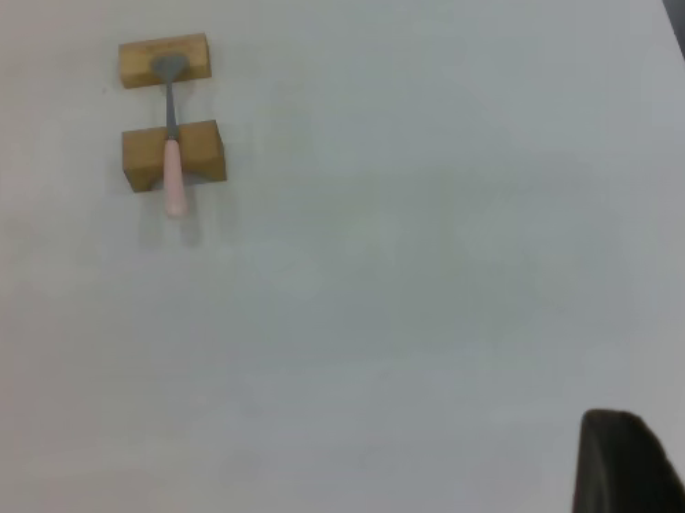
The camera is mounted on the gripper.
Along the camera's viewing axis, the spot at (516, 314) is 497 mm out.
From where the picture was taken, the spot at (392, 72) is about 586 mm away.
The spot at (142, 160) sits 529 mm from the camera.
